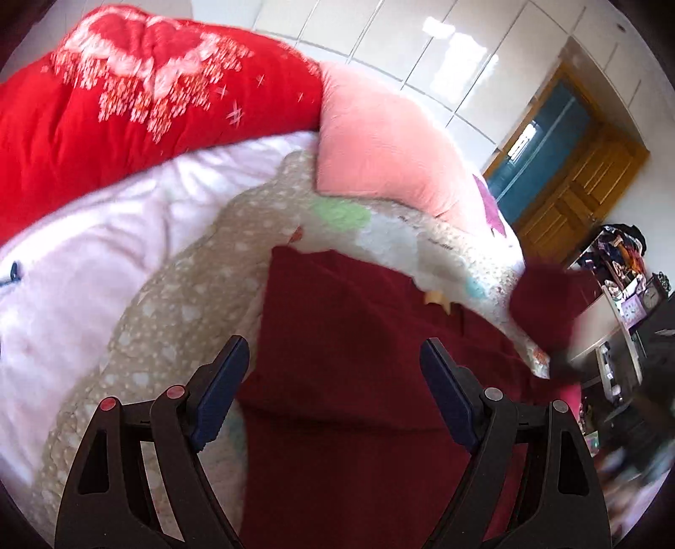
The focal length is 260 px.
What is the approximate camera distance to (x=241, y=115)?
0.301 m

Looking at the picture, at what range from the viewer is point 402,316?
264mm

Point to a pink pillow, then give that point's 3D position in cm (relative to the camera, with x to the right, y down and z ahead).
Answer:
(388, 147), at (8.2, -19.0, 34.5)

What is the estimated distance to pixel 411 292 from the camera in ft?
0.981

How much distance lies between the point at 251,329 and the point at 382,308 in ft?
0.420

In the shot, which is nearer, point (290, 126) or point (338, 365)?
point (338, 365)

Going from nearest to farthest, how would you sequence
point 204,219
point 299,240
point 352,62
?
point 204,219
point 299,240
point 352,62

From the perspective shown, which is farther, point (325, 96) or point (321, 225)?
point (325, 96)

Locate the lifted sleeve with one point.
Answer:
(544,303)

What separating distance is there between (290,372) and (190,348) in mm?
76

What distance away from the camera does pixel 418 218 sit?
0.431 m

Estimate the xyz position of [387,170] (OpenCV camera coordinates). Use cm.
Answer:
(7.8, -15.5, 35.2)

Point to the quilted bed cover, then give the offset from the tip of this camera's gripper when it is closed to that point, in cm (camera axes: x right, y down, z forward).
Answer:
[169, 321], offset (-12.2, -0.1, 3.5)

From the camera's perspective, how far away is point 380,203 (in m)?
0.406

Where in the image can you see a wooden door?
[578,189]

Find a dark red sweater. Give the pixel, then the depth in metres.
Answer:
[363, 380], 0.195 metres

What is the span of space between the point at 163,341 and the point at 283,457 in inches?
4.56

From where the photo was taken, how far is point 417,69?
1.246 m

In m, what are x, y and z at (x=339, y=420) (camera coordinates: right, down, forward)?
(0.005, 0.103, 0.166)

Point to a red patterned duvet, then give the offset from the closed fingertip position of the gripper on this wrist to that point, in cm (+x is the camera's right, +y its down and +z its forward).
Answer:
(139, 118), offset (-19.4, -19.4, 3.9)

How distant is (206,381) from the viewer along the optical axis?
0.076 metres

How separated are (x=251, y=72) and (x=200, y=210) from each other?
0.226 m

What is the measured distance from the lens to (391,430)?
17.9 cm
